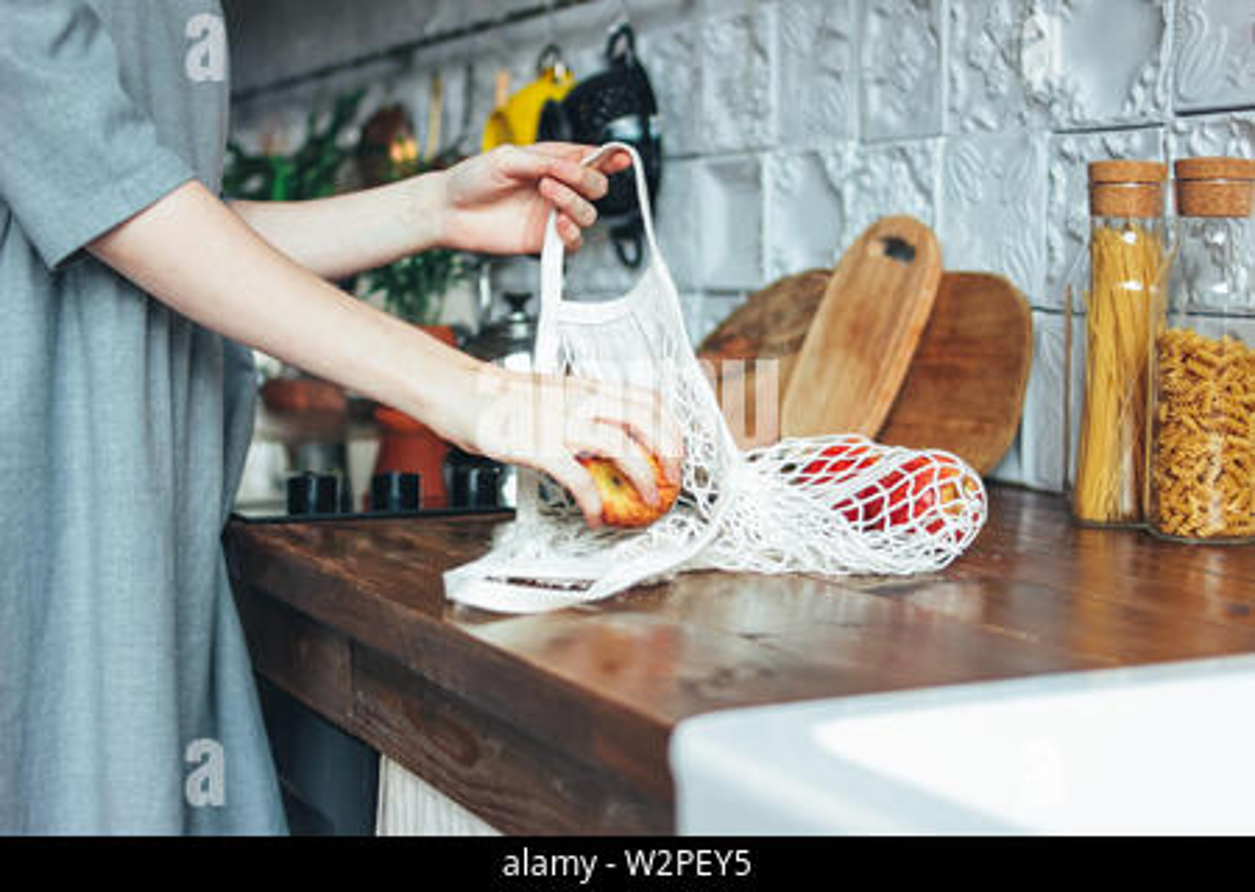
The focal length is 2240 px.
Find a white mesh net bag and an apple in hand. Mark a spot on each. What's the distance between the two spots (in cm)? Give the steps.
White mesh net bag: pixel (718, 478), depth: about 166.2 cm
Apple in hand: pixel (626, 494), depth: about 158.2 cm
Gap in the image plane: about 6.9 cm
Depth gap = 166.2 - 158.2 = 8.0 cm
Total distance = sqrt(gap in the image plane^2 + depth gap^2) = sqrt(6.9^2 + 8.0^2) = 10.6 cm
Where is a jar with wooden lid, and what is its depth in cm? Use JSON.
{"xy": [1114, 344], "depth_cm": 185.5}
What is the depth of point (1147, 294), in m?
1.84
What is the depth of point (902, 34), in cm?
227.7
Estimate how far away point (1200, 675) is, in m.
1.39
